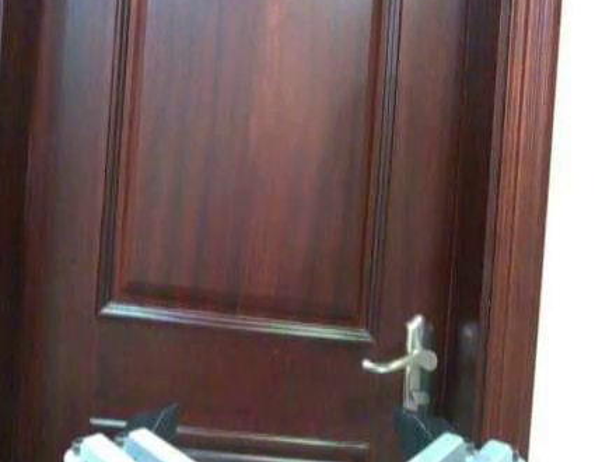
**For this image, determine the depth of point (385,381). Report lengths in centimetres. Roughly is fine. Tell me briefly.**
73 cm, roughly.

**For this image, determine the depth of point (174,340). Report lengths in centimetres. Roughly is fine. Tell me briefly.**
68 cm, roughly.

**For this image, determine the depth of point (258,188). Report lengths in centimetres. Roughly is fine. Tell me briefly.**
71 cm, roughly.

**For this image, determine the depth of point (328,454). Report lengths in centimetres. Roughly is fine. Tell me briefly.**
71 cm, roughly.

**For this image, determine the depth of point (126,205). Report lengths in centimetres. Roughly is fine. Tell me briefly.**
67 cm, roughly.

